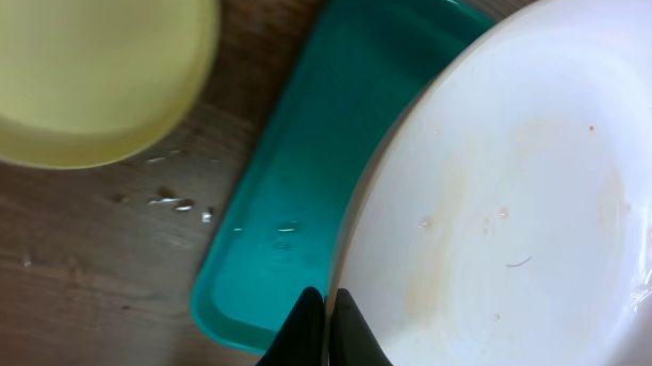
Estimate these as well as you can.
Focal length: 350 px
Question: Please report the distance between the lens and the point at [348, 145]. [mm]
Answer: Roughly 244 millimeters.

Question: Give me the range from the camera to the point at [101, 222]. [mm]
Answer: Somewhere near 248 millimeters.

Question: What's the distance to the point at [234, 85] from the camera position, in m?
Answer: Looks like 0.221 meters.

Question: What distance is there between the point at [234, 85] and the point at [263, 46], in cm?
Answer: It's about 3.1 centimeters.

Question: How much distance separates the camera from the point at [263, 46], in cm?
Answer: 21.4 centimeters.

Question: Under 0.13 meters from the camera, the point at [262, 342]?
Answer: No

